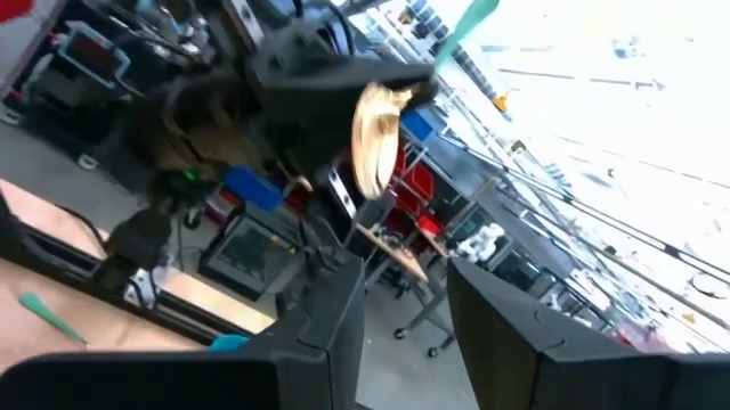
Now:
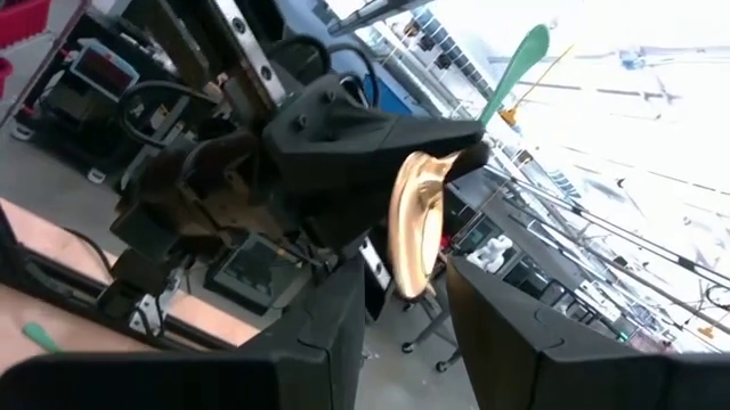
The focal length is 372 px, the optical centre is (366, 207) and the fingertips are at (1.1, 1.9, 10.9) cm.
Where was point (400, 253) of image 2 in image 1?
[363, 167]
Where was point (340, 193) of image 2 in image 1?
[313, 124]
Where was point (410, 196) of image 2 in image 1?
[370, 120]
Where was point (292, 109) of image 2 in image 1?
[271, 50]
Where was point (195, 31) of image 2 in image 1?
out of view
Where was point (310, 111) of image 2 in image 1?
[287, 52]
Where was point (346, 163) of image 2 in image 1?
[318, 97]
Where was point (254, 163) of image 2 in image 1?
[237, 99]
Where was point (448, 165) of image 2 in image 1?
[405, 101]
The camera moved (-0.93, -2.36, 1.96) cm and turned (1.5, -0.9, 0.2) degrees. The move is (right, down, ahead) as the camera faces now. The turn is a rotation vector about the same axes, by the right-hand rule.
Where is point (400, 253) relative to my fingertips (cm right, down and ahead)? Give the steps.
In image 1: (363, 167)
Lens distortion: small
Without the rotation = (363, 167) rotated by (-1.5, 0.9, -0.2) degrees = (369, 177)
Parallax in y = 177 - 253 = -76 px
Pixels from centre = 177 - 207 = -30 px
Depth = (focal length · move down - pixels from centre · move ahead) / parallax = (372 · (-2.36) - (-30) · 1.96) / (-76) = (-877.92 - (-58.8)) / (-76) = -819.12 / (-76) = 10.8 cm
Right of the camera = (x - centre x) · depth / focal length = (400 - 366) · 10.8 / 372 = 1.0 cm
Down from the camera = (y - centre y) · depth / focal length = (253 - 207) · 10.8 / 372 = 1.3 cm
Offset = (right, down, depth) - fingertips = (1.0, 1.3, 10.8) - (1.1, 1.9, 10.9) = (-0.1, -0.6, -0.1) cm
Between the fingers? yes
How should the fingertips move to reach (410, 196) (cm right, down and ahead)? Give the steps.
In image 1: (370, 120)
Lens distortion: small
Without the rotation = (370, 120) rotated by (-1.5, 0.9, -0.2) degrees = (376, 130)
Parallax in y = 130 - 196 = -66 px
Pixels from centre = 130 - 207 = -77 px
Depth = (focal length · move down - pixels from centre · move ahead) / parallax = (372 · (-2.36) - (-77) · 1.96) / (-66) = (-877.92 - (-150.92)) / (-66) = -727 / (-66) = 11.0 cm
Right of the camera = (x - centre x) · depth / focal length = (410 - 366) · 11.0 / 372 = 1.3 cm
Down from the camera = (y - centre y) · depth / focal length = (196 - 207) · 11.0 / 372 = -0.3 cm
Offset = (right, down, depth) - fingertips = (1.3, -0.3, 11.0) - (1.1, 1.9, 10.9) = (0.2, -2.2, 0.1) cm
Between the fingers? no
